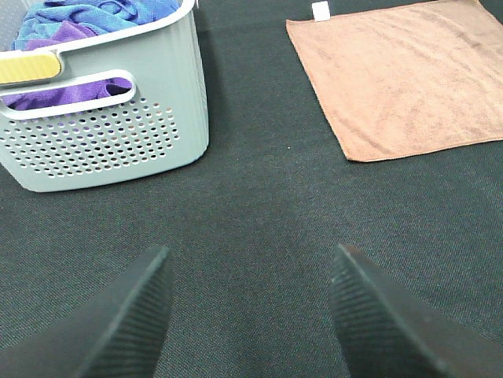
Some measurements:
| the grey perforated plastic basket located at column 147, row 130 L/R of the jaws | left |
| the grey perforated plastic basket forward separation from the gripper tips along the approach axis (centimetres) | 29.6 |
